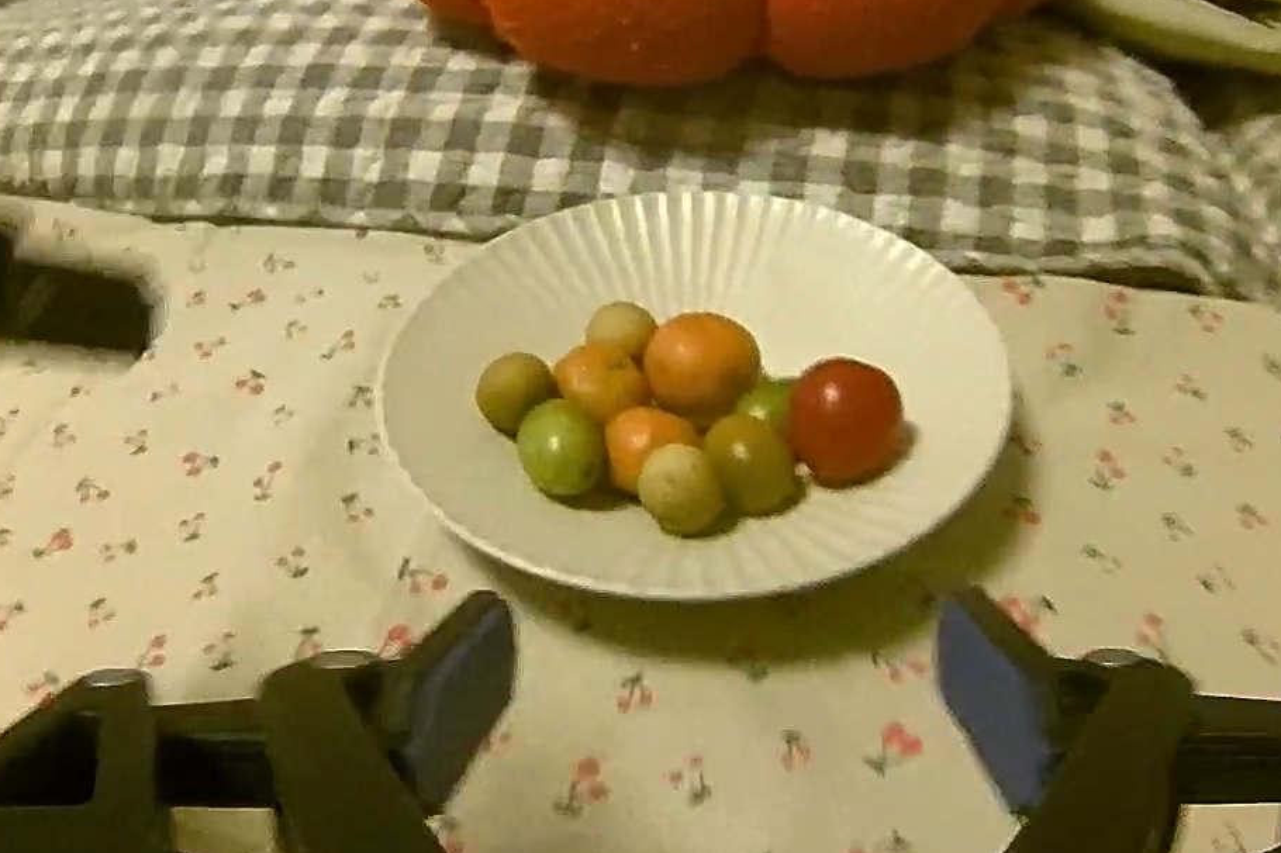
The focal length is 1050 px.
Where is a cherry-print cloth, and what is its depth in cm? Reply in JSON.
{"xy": [1246, 493], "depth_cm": 35.3}
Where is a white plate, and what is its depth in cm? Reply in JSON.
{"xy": [824, 283], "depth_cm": 41.3}
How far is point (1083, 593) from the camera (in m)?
0.322
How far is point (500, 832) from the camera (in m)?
0.259
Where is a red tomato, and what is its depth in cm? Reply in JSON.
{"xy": [848, 410], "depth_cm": 32.7}
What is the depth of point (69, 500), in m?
0.349
